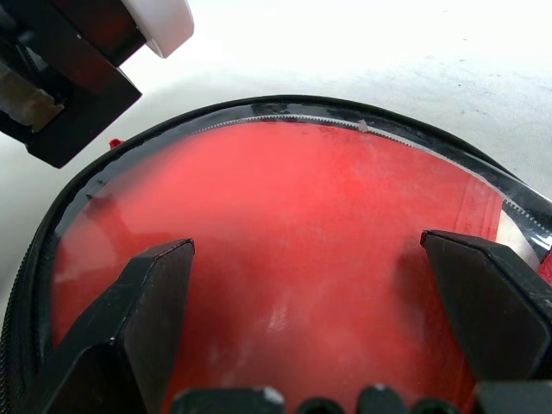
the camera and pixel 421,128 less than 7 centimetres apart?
No.
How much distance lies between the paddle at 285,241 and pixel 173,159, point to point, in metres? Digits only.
0.063
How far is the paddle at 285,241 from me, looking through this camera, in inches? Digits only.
4.5
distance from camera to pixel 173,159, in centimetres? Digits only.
14.3
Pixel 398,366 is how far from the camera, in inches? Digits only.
3.5
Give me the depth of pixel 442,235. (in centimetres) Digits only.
9.8
